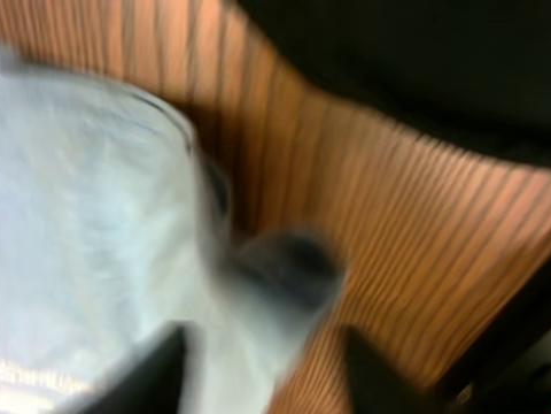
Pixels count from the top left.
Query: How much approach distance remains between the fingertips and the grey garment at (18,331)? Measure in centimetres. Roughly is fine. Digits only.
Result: 11
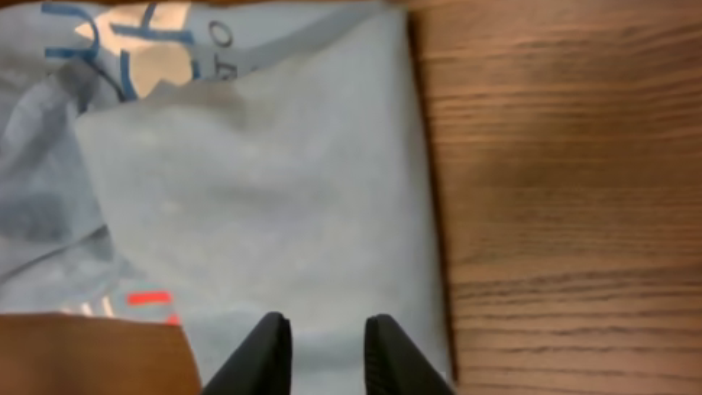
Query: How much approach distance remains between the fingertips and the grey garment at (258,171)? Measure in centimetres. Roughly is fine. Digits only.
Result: 13
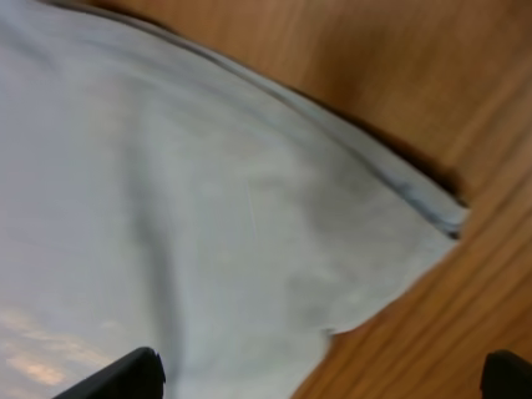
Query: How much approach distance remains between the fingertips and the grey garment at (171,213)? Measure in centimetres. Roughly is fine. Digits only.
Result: 10
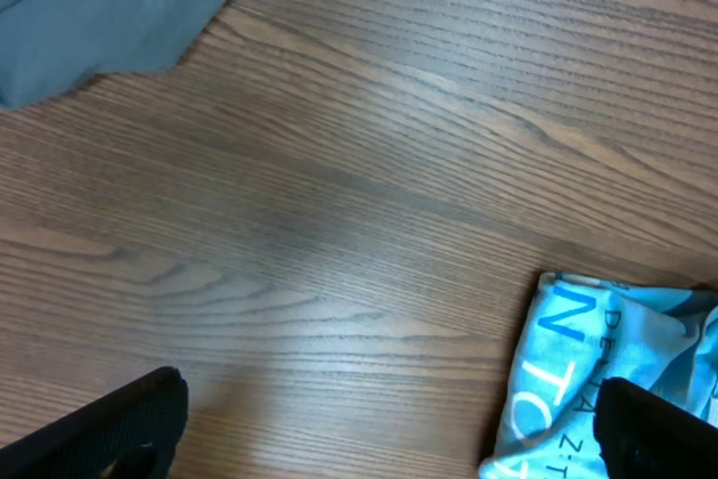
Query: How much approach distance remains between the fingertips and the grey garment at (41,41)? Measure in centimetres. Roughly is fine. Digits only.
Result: 13
